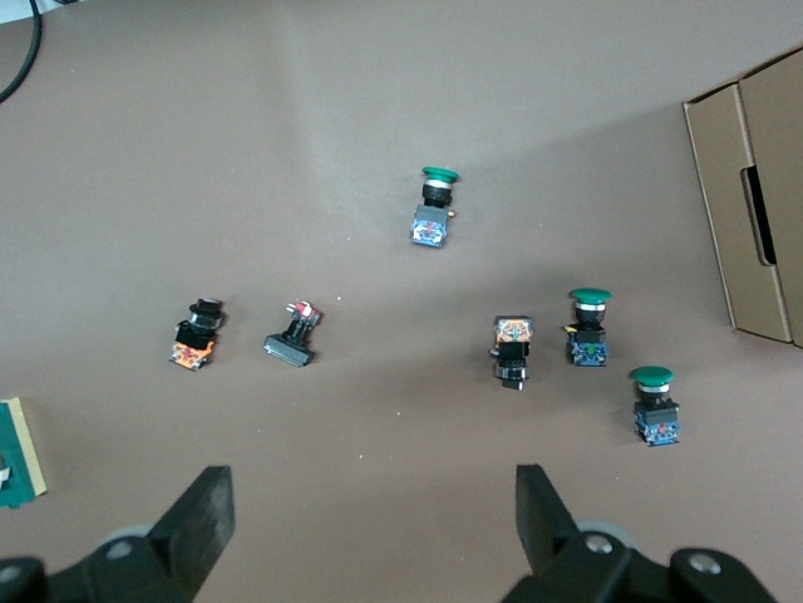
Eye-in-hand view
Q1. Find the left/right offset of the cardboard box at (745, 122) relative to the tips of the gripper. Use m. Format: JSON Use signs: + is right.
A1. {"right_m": 0.302}

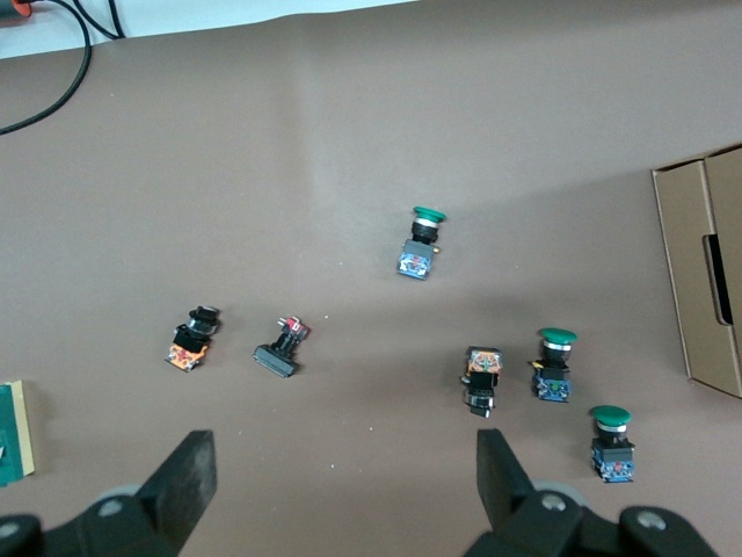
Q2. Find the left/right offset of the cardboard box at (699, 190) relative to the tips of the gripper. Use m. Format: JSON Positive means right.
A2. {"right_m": 0.326}

